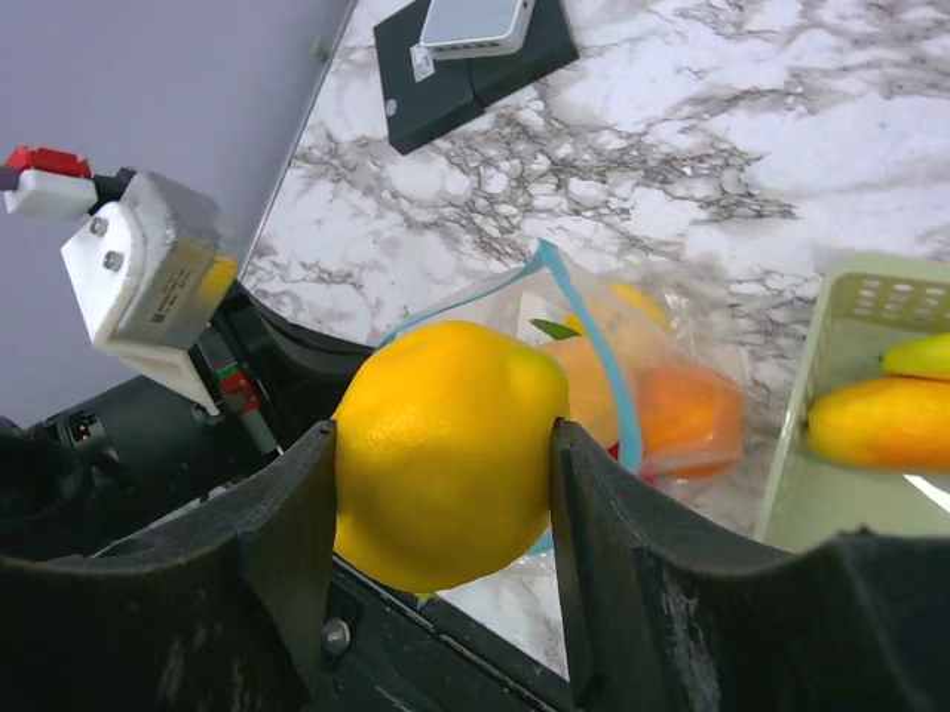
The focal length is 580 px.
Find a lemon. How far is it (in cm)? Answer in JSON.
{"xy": [447, 414], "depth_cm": 12.8}
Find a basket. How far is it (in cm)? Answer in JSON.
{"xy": [879, 303], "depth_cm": 34.4}
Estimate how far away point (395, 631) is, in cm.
50.1
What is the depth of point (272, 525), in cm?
8.9
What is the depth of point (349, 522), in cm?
13.4
